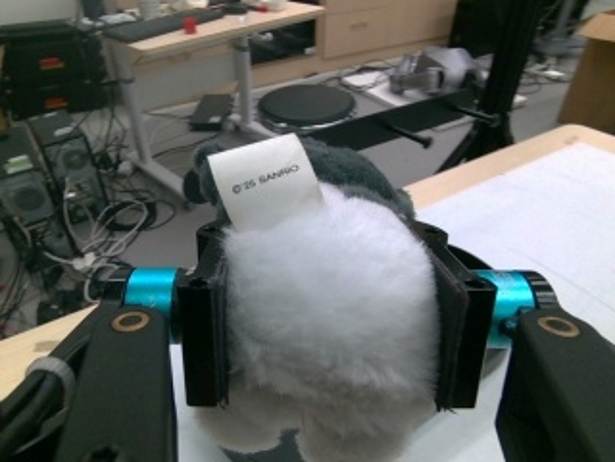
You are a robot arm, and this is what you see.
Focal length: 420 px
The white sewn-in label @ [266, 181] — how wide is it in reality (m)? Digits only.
0.021
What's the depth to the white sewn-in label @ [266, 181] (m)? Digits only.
0.092
